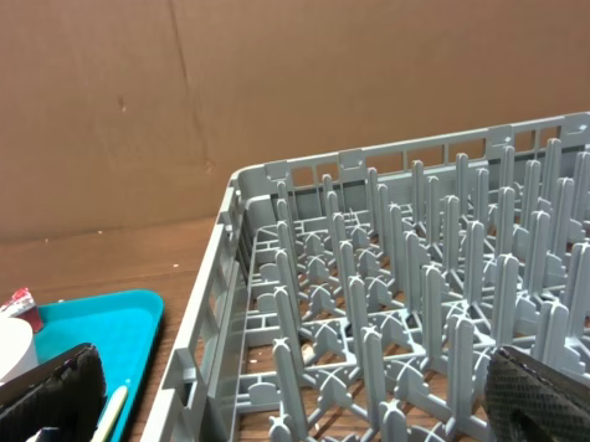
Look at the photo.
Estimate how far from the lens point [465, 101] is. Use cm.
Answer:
Around 56.4 cm
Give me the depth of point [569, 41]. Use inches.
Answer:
Around 20.7 in
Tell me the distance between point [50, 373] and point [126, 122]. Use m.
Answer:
Around 0.574 m
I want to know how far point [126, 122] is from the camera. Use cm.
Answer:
Around 58.6 cm
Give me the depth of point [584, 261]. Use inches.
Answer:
Around 10.5 in
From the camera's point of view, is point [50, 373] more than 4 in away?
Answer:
No
